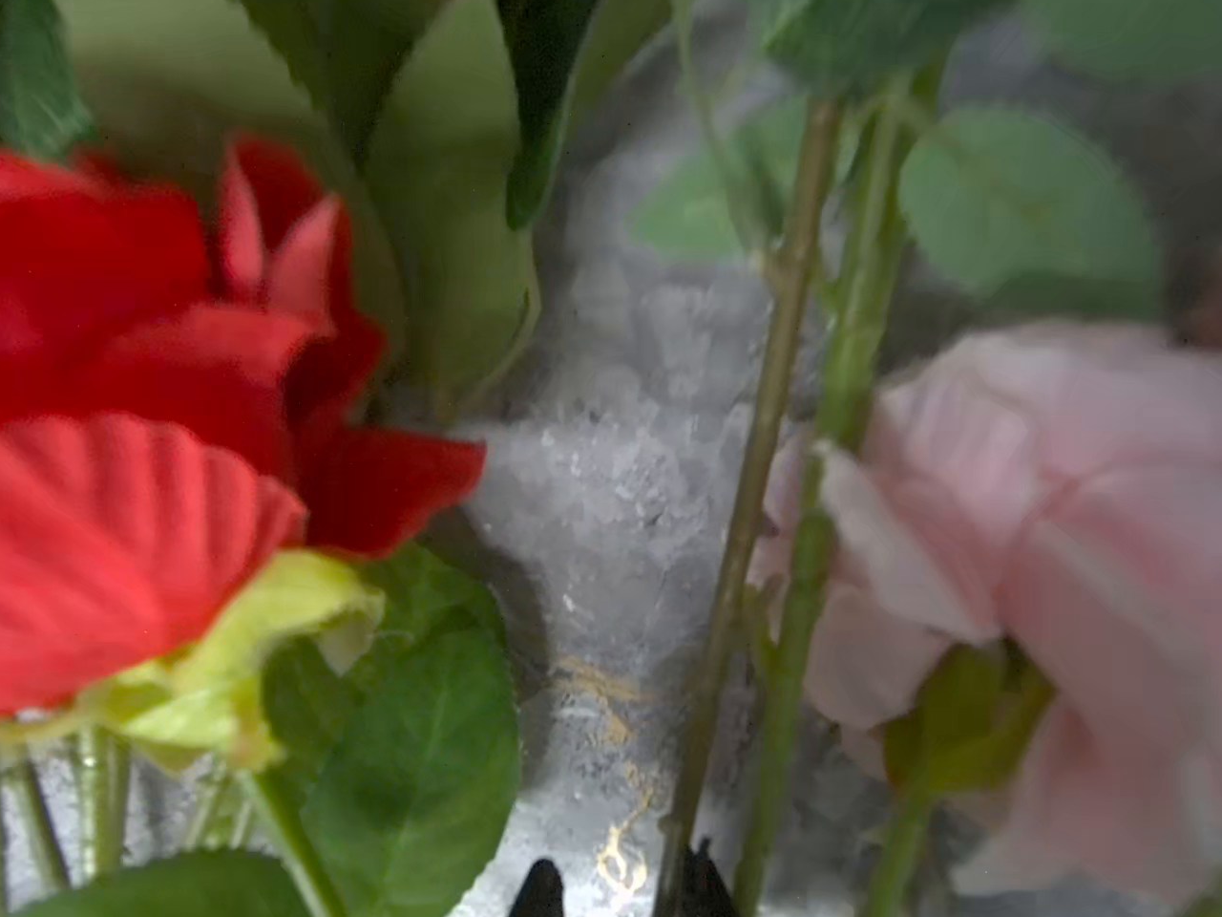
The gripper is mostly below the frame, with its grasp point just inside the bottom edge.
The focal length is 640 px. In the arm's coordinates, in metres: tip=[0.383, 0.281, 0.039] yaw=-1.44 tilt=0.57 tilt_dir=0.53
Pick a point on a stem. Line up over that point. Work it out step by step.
Stem: at (688, 781)
Where the gripper would land: (649, 822)
Offset right in the picture ~ 0.008 m
Offset up in the picture ~ 0.008 m
Picture right, in the arm's axes = (cos(yaw), sin(yaw)) = (cos(-1.44), sin(-1.44)) = (0.130, -0.991)
Picture up, in the arm's axes = (-sin(yaw), cos(yaw)) = (0.991, 0.130)
Move = offset right * picture right + offset up * picture up = 0.008 * (0.130, -0.991) + 0.008 * (0.991, 0.130) = (0.009, -0.007) m
New position = tip + move = (0.383, 0.281) + (0.009, -0.007) = (0.392, 0.274) m
Distance to move = sqrt(0.009**2 + (-0.007)**2) = 0.011 m
Lined up already (within 0.02 m)? 0.011 < 0.02, so yes
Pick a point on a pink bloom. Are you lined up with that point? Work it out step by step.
Pink bloom: at (1089, 500)
Where the gripper would land: (649, 822)
Offset right in the picture ~ 0.055 m
Offset up in the picture ~ 0.051 m
Picture right, in the arm's axes = (cos(yaw), sin(yaw)) = (cos(-1.44), sin(-1.44)) = (0.130, -0.991)
Picture up, in the arm's axes = (-sin(yaw), cos(yaw)) = (0.991, 0.130)
Move = offset right * picture right + offset up * picture up = 0.055 * (0.130, -0.991) + 0.051 * (0.991, 0.130) = (0.058, -0.048) m
New position = tip + move = (0.383, 0.281) + (0.058, -0.048) = (0.441, 0.233) m
Distance to move = sqrt(0.058**2 + (-0.048)**2) = 0.075 m
Lined up (within 0.02 m)? 0.075 >= 0.02, so no
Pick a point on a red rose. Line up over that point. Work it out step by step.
Red rose: at (46, 436)
Where the gripper would land: (649, 822)
Offset right in the picture ~ -0.033 m
Offset up in the picture ~ 0.055 m
Picture right, in the arm's axes = (cos(yaw), sin(yaw)) = (cos(-1.44), sin(-1.44)) = (0.130, -0.991)
Picture up, in the arm's axes = (-sin(yaw), cos(yaw)) = (0.991, 0.130)
Move = offset right * picture right + offset up * picture up = -0.033 * (0.130, -0.991) + 0.055 * (0.991, 0.130) = (0.050, 0.040) m
New position = tip + move = (0.383, 0.281) + (0.050, 0.040) = (0.433, 0.321) m
Distance to move = sqrt(0.050**2 + 0.040**2) = 0.064 m
Lined up already (within 0.02 m)? 0.064 >= 0.02, so no
